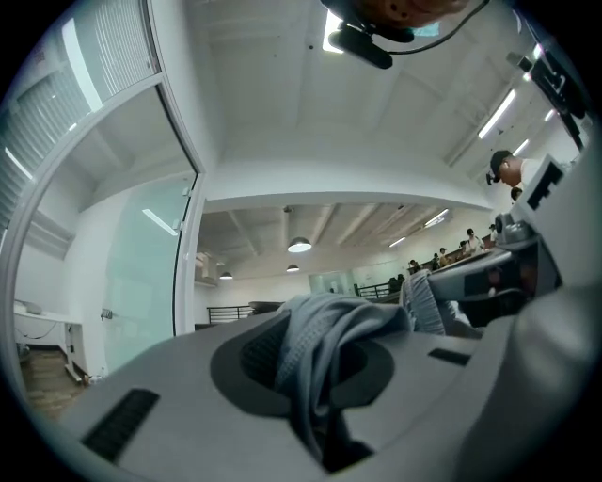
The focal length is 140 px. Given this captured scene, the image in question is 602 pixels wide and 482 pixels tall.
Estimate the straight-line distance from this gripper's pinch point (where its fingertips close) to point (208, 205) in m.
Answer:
1.55

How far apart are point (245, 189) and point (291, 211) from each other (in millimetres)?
1690

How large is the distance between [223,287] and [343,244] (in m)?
5.80

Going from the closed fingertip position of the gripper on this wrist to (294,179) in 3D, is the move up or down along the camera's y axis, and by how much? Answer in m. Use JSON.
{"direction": "up", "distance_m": 0.718}

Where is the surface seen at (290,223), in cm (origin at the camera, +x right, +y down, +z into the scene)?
(-39.7, -60.3, 469.3)

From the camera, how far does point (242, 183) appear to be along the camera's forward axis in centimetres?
134.4

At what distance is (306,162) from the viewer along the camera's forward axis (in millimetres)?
1578

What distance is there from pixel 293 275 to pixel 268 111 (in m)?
5.68

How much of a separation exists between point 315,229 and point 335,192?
13.037 feet

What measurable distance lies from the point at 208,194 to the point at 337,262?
240.95 inches

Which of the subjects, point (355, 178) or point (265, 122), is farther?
point (265, 122)

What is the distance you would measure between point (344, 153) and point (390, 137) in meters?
1.43

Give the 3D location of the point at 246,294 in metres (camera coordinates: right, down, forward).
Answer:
(-2.323, 2.220, 5.553)

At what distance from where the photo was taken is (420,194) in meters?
1.66

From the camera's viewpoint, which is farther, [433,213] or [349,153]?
[433,213]

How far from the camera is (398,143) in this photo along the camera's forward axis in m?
2.09

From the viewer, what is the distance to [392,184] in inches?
64.07

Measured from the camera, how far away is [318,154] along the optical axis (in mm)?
1658

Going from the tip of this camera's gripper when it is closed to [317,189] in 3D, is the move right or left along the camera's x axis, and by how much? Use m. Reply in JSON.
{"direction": "right", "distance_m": 0.151}

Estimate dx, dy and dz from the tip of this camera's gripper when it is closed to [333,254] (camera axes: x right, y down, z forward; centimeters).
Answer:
(149.5, 57.4, 656.2)

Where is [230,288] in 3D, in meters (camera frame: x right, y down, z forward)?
(-3.023, 2.000, 5.500)

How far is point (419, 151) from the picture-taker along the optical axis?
2.18 meters

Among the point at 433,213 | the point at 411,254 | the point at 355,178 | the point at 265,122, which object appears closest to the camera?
the point at 355,178

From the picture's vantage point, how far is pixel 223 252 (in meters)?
5.17

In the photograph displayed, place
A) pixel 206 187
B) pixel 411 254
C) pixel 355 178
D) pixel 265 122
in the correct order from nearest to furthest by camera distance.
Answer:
pixel 206 187
pixel 355 178
pixel 265 122
pixel 411 254

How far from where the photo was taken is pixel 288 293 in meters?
5.87

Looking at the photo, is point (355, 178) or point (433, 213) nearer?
point (355, 178)
